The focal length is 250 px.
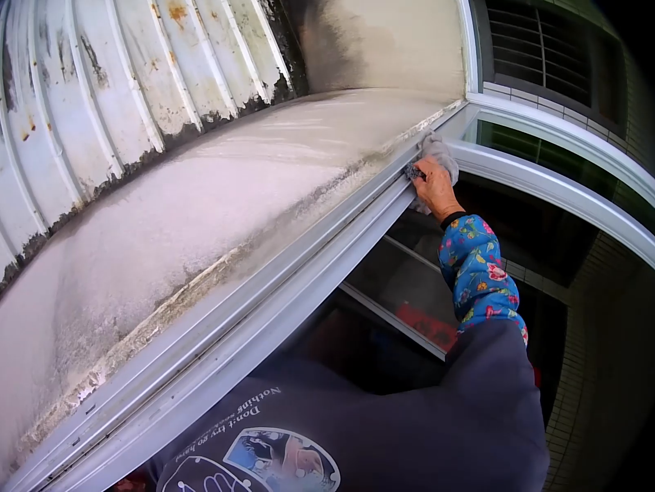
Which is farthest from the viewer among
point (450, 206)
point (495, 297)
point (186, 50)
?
point (186, 50)

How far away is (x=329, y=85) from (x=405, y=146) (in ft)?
3.645

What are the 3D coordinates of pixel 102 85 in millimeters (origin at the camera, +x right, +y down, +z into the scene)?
(-950, -732, 593)

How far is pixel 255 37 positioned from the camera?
108.1 cm

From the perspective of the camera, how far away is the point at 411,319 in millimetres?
1938

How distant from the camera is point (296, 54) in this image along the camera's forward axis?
126.6 cm

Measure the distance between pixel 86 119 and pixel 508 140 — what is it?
2.366 metres

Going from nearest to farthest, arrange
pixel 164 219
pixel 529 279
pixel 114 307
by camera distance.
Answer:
pixel 114 307
pixel 164 219
pixel 529 279

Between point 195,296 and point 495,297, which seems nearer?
point 195,296

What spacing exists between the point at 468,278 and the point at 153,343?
411 millimetres

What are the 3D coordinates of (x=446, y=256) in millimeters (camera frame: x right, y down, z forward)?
(195, 16, 379)

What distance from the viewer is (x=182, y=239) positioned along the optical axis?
0.953 ft

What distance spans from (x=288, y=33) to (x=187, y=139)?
96.0 cm

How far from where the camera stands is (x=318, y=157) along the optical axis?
0.423 meters

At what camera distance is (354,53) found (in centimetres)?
105.1

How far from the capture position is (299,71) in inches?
52.39

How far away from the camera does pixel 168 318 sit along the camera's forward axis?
212mm

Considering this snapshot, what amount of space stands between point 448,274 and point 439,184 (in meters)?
0.156

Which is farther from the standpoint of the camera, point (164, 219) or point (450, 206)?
point (450, 206)

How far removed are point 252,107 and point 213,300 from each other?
1.336 metres

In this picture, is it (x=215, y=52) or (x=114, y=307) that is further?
(x=215, y=52)

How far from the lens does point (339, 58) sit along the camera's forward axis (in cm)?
113.1

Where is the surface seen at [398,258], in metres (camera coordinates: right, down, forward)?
(0.578, 0.095, 1.996)
